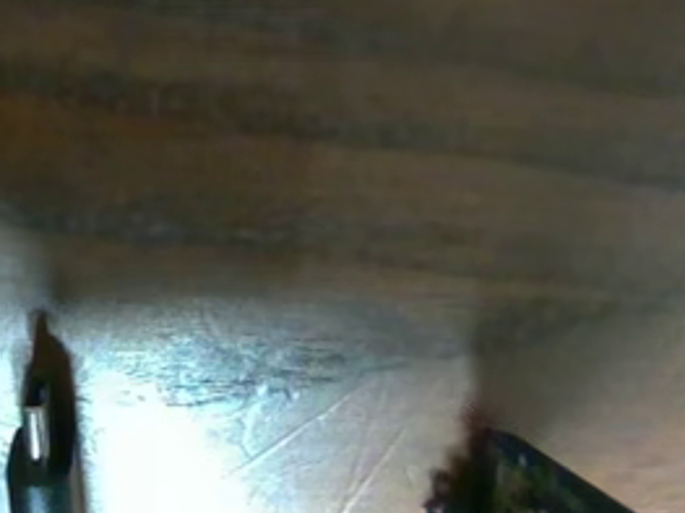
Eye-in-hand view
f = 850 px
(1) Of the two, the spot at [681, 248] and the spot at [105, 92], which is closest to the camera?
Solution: The spot at [105, 92]
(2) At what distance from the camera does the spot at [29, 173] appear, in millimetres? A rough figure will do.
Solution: Approximately 73 millimetres
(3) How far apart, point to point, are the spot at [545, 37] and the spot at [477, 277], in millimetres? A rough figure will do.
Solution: Approximately 24 millimetres
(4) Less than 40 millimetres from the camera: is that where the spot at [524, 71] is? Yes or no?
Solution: No
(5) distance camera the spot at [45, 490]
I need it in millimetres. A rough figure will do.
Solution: Approximately 86 millimetres
